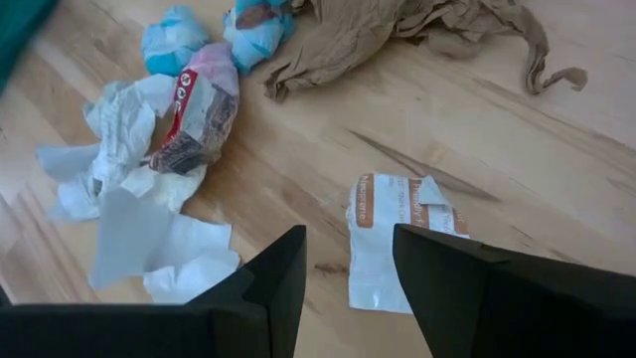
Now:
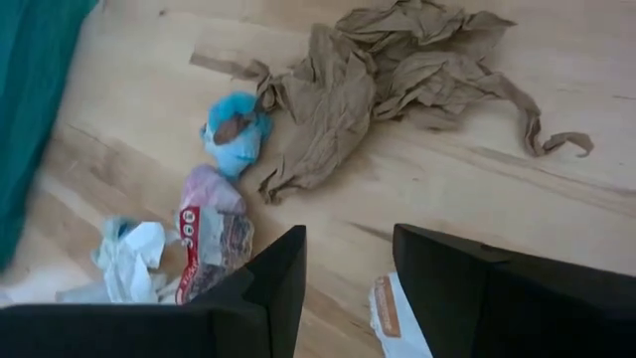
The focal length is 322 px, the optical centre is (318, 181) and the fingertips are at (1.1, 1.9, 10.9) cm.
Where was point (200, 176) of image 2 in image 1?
[213, 54]
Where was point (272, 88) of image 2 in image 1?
out of view
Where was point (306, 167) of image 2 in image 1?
[321, 62]
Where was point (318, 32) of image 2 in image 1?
out of view
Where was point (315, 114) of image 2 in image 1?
[343, 11]
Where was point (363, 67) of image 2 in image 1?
out of view
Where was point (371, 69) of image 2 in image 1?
out of view
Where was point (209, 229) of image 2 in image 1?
[200, 100]
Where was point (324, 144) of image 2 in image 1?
[344, 42]
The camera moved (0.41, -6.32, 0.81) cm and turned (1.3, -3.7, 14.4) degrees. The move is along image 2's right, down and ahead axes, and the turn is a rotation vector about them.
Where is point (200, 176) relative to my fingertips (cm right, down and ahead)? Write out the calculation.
In image 1: (213, 54)
Lens distortion: small
With the camera's turn undone = (213, 54) rotated by (-1.3, 3.7, -14.4) degrees = (210, 91)
Disparity in y = 91 − 176 = -85 px
Pixels from centre = 91 − 181 = -90 px
Depth = (focal length × move down − pixels from centre × move ahead) / disparity = (322 × (-6.32) − (-90) × 0.81) / (-85) = (-2035.04 − (-72.9)) / (-85) = -1962.14 / (-85) = 23.1 cm
Right of the camera = (x − centre x) × depth / focal length = (200 − 318) × 23.1 / 322 = -8.5 cm
Down from the camera = (y − centre y) × depth / focal length = (176 − 181) × 23.1 / 322 = -0.4 cm
From the fingertips = (right, down, depth) − fingertips = (-8.5, -0.4, 23.1) − (1.1, 1.9, 10.9) = (-9.6, -2.3, 12.2) cm
Would closing now pinch that exact spot? no
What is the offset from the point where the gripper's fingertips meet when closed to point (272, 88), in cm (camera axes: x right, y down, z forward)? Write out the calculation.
In image 1: out of view, so can't triangulate
Estimated depth ≈ 22.8 cm
Right of the camera = (x − centre x) × depth / focal length = (272 − 318) × 22.8 / 322 = -3.3 cm
Down from the camera = (y − centre y) × depth / focal length = (88 − 181) × 22.8 / 322 = -6.6 cm
From the fingertips = (right, down, depth) − fingertips = (-3.3, -6.6, 22.8) − (1.1, 1.9, 10.9) = (-4.4, -8.5, 11.9) cm
Would closing now pinch that exact spot? no
